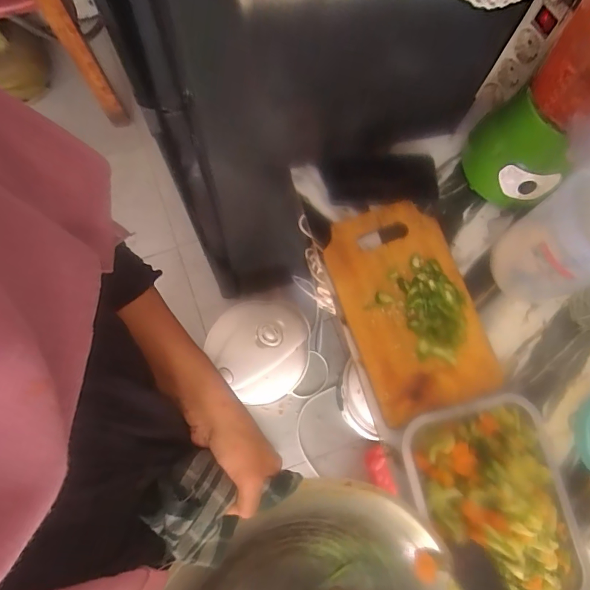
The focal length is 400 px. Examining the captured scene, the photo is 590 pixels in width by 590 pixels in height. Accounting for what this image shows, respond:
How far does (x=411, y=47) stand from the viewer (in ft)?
2.111

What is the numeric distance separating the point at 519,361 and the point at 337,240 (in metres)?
0.304

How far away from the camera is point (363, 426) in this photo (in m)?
1.005

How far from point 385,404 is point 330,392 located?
733 millimetres

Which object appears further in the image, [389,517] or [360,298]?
[360,298]

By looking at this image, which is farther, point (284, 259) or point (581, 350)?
point (284, 259)

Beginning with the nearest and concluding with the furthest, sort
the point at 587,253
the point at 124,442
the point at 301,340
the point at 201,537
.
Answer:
the point at 124,442, the point at 201,537, the point at 587,253, the point at 301,340

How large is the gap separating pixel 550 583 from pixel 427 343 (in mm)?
309

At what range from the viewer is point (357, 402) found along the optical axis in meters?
1.007

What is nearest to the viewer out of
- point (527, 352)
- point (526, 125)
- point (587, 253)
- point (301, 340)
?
point (587, 253)

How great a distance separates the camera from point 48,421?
0.169 metres

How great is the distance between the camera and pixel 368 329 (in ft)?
1.742

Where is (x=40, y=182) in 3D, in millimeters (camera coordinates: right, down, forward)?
(-164, -71, 282)

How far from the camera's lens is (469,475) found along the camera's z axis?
1.427ft

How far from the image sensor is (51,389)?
0.174m

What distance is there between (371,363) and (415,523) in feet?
0.643

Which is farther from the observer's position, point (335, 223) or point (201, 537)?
point (335, 223)

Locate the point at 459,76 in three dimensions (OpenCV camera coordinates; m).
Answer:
(0.267, -0.344, 0.674)

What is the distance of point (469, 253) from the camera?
591 mm

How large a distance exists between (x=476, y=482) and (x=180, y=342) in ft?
1.168

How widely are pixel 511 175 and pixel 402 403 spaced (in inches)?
13.33

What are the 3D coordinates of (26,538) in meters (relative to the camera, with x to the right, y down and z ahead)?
(-0.103, 0.095, 0.152)

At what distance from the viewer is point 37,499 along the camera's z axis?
0.524ft
